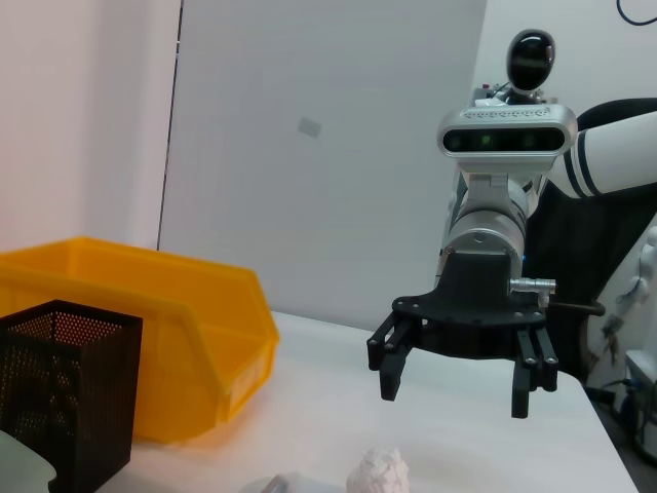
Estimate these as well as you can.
point [182, 84] camera distance ... 859 mm
spatial distance point [182, 84] to point [49, 350] ... 560 mm
point [206, 241] to point [519, 40] dist ... 1560 mm
3D dist point [648, 260] to point [249, 120] ... 1988 mm
